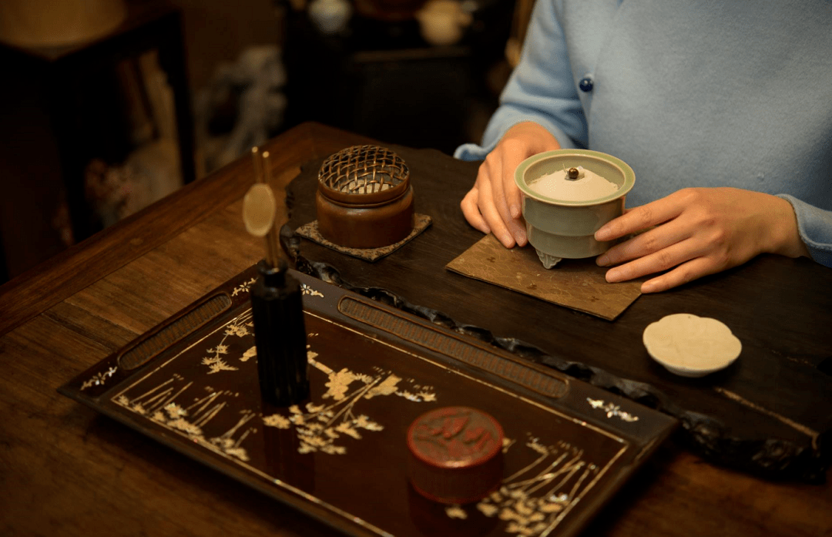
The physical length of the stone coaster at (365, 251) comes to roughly 11.7 cm.
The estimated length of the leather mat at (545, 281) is 15.9 cm.
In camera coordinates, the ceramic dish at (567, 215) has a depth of 107.4 cm.
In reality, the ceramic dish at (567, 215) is 10.5 cm wide.
